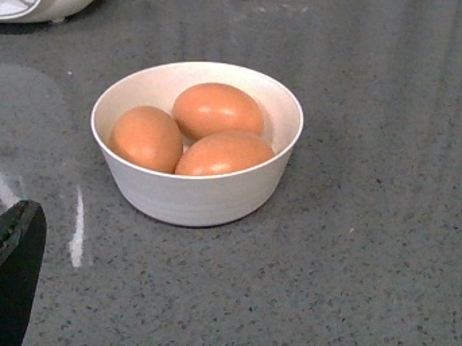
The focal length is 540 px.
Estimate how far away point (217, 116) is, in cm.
31.8
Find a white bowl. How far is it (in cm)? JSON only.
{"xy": [175, 199], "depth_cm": 26.5}
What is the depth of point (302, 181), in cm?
32.2
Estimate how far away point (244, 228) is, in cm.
28.7
